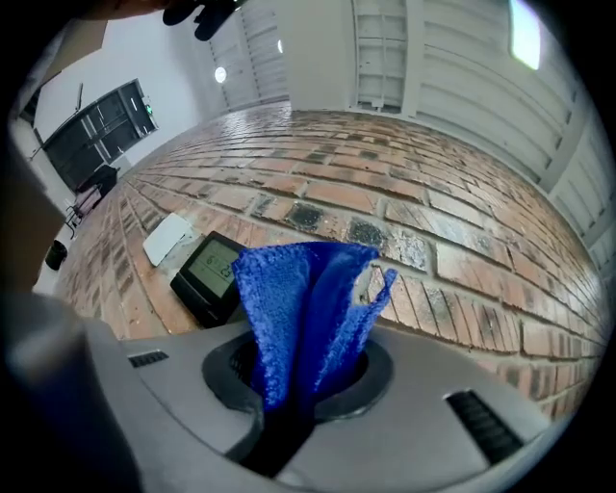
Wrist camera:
Which is further off, the spot at (428, 156) or the spot at (194, 266)?
spot at (428, 156)
How far is the spot at (233, 335) from where the picture was taken? (Unit: mm)
66
Which of the spot at (313, 152) and the spot at (396, 212) is at the front, depth-wise?
spot at (396, 212)
